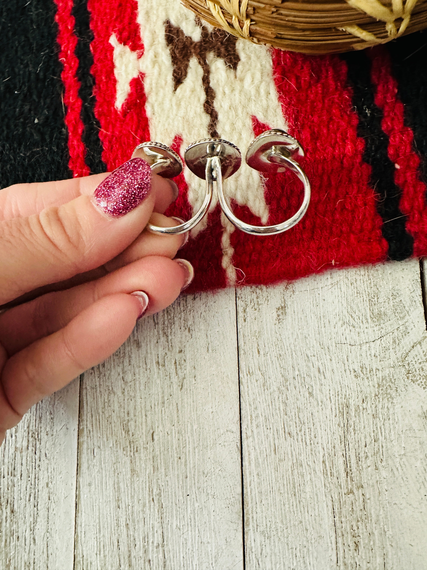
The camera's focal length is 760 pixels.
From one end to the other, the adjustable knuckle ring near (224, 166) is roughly 4.4 centimetres.
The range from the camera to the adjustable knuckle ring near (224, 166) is 19.3 centimetres.
